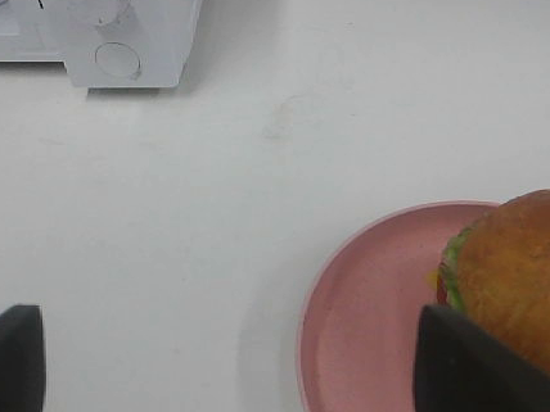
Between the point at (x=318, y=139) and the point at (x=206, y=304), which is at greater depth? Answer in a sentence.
Seen from the camera, of the point at (x=318, y=139) and the point at (x=206, y=304) the further one is the point at (x=318, y=139).
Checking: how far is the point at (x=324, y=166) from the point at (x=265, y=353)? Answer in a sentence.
A straight line from the point at (x=324, y=166) to the point at (x=265, y=353) would be 0.159 metres long.
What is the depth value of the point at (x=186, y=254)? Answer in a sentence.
In camera coordinates, the point at (x=186, y=254) has a depth of 0.437 metres.
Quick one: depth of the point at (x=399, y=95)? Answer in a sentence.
The distance from the camera to the point at (x=399, y=95) is 0.535 metres.
